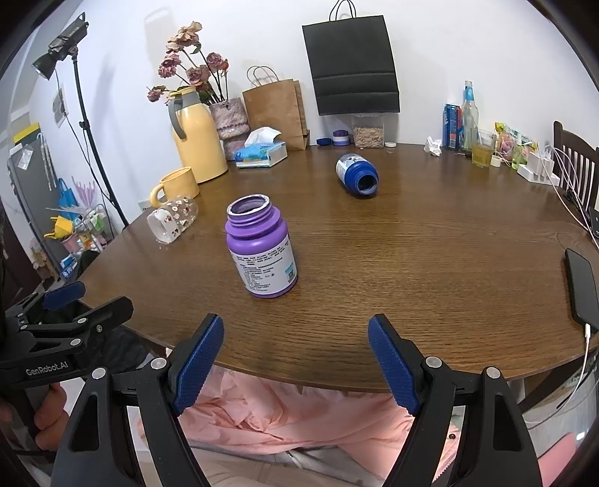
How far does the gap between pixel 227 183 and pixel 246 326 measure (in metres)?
0.470

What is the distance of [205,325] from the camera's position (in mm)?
96

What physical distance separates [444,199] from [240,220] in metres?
0.367

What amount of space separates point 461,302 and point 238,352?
23.2 cm

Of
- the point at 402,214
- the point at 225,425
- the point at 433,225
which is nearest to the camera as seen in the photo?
the point at 225,425

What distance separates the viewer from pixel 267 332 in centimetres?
21.4

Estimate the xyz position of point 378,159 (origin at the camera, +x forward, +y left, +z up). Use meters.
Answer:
(0.564, -0.222, 0.256)

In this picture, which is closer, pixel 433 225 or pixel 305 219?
pixel 433 225

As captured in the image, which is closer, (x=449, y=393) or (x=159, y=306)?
(x=449, y=393)

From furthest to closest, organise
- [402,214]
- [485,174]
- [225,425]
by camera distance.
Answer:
1. [485,174]
2. [402,214]
3. [225,425]

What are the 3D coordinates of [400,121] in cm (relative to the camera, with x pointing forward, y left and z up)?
(65.8, -36.5, 46.7)

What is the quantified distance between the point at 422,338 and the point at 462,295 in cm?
7.6

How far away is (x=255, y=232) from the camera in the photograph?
20.0 cm

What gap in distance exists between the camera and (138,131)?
0.904 metres

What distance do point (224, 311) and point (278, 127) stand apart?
69.9 cm

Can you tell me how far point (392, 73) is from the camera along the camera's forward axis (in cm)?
46.1

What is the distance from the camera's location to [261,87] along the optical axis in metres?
0.654

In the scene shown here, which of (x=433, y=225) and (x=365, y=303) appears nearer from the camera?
(x=365, y=303)

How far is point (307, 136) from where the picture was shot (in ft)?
2.501

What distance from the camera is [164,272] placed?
0.321 meters

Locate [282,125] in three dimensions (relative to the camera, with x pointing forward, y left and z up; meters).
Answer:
(0.716, 0.051, 0.447)

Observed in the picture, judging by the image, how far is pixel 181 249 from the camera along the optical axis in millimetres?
364

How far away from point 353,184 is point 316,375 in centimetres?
30.4
